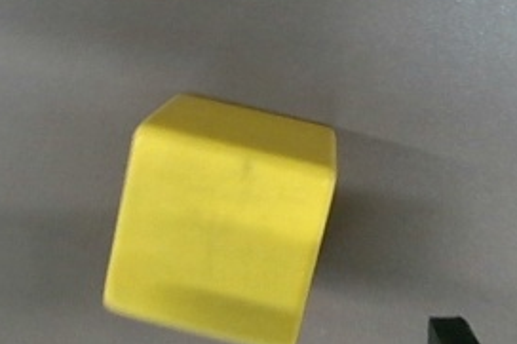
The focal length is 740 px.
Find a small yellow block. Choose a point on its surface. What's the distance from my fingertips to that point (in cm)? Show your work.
Where the fingertips would meet: at (212, 333), depth ≈ 16.4 cm
Small yellow block: at (229, 181), depth ≈ 17.7 cm
Ahead = object depth - fingertip depth = 17.7 - 16.4 = 1.3 cm
Right of the fingertips ≈ 0.3 cm
Down from the fingertips ≈ -3.2 cm
Total distance = sqrt(ahead^2 + right^2 + down^2) = sqrt(1.3^2 + 0.3^2 + (-3.2)^2) = 3.5 cm
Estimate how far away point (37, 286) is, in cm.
23.5
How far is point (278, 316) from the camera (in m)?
0.180
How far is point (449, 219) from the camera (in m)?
0.220
